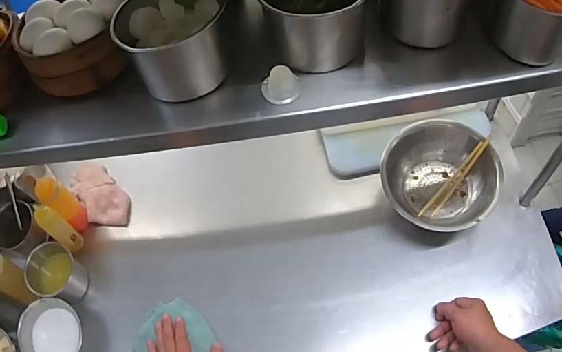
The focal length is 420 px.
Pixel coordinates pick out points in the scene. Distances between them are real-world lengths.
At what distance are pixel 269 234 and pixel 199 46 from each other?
1.755 ft

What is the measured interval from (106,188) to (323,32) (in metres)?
0.681

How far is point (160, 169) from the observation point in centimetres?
97.1

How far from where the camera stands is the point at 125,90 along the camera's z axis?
481 millimetres

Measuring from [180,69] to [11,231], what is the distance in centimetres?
71.5

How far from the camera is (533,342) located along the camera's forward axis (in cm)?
101.5

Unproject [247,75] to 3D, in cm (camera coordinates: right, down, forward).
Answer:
(-3.6, -10.9, 45.0)

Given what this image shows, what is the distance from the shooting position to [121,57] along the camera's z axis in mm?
431

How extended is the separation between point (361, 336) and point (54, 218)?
2.049 feet

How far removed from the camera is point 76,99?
0.471m

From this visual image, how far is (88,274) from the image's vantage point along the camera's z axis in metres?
0.820

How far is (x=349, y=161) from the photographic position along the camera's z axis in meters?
0.901

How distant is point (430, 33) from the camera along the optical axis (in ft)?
1.454

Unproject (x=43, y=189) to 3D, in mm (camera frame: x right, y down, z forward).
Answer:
(-477, 47, 762)

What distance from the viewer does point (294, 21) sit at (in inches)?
16.03

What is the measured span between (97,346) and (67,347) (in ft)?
0.251

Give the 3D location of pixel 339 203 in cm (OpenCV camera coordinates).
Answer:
(12.3, 5.9, 88.9)
